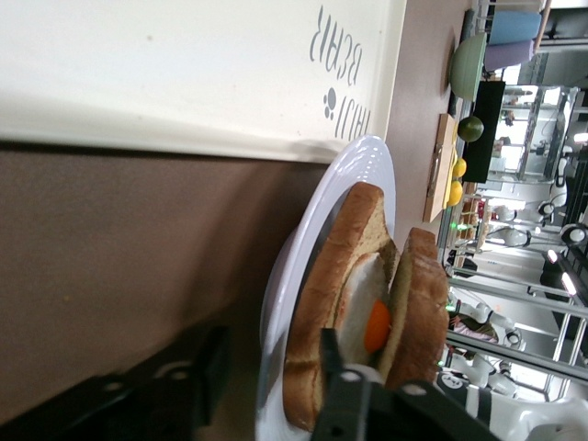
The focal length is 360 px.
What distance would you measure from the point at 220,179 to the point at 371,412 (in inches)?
3.90

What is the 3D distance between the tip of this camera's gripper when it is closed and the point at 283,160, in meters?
0.095

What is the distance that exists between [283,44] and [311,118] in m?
0.049

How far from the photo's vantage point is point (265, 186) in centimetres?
17.6

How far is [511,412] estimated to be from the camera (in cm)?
62.2

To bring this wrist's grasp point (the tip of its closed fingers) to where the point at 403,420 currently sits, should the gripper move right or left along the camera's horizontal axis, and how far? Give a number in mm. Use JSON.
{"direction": "right", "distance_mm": 42}

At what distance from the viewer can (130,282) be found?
0.113m

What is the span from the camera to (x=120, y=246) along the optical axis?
0.108m

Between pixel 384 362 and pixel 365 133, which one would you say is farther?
pixel 365 133

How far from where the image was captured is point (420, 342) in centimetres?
16.6

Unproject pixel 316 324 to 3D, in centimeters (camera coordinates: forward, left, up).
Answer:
(18.6, -1.0, -5.2)

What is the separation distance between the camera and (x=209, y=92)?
129 mm

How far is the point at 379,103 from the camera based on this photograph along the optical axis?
12.35 inches

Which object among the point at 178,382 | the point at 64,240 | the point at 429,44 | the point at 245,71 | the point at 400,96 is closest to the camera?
the point at 64,240

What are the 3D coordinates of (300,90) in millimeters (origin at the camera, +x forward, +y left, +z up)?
(189, -2, 71)

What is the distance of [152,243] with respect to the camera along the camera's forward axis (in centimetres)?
11.9

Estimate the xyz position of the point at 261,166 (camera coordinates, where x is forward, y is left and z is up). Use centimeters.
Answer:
(16.9, 1.7, 2.7)

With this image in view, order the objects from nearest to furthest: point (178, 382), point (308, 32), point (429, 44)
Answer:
point (178, 382), point (308, 32), point (429, 44)

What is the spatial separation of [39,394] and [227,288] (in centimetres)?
7.9

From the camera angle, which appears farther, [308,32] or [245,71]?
[308,32]

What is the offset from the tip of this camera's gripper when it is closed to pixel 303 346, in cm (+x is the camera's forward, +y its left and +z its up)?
(2.0, -1.4, -0.1)

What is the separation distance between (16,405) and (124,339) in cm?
3.1

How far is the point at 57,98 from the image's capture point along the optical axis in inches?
3.27

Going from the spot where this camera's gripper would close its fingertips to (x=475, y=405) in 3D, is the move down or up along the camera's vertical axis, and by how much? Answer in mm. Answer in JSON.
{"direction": "down", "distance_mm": 260}

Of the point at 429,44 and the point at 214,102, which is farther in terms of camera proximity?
the point at 429,44

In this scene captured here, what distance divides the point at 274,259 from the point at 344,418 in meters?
0.113

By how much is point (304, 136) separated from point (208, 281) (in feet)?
0.331
